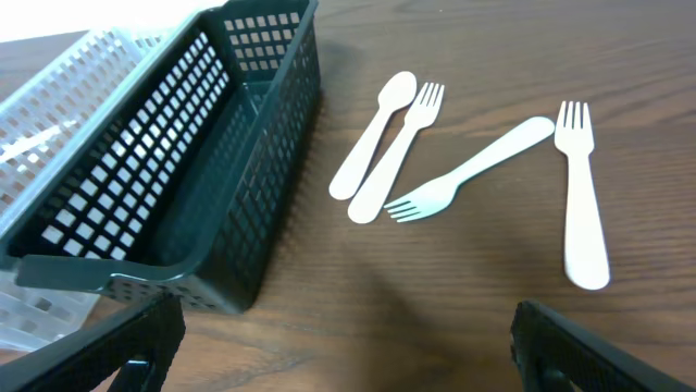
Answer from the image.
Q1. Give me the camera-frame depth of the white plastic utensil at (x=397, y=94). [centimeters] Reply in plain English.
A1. It's roughly 34.5cm from the lens.

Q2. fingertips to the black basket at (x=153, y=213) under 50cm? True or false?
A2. true

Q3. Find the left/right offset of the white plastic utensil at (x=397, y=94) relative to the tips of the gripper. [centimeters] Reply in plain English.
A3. It comes to 5.0cm to the right.

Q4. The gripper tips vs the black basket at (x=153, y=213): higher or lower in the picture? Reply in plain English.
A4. The gripper tips are lower in the picture.

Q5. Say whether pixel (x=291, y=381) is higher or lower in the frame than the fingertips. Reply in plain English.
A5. Pixel (x=291, y=381) is lower in the frame.

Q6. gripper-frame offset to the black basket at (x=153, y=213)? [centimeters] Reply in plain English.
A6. Move the gripper 15.9cm to the left, 6.4cm down and 18.4cm forward.

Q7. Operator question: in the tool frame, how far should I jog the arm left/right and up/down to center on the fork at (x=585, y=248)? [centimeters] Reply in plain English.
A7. Aligning the claw with the fork at (x=585, y=248) in gripper coordinates takes 15.0cm to the right and 5.1cm down.

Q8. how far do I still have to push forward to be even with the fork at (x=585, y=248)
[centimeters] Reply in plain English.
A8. Close to 11.4cm.

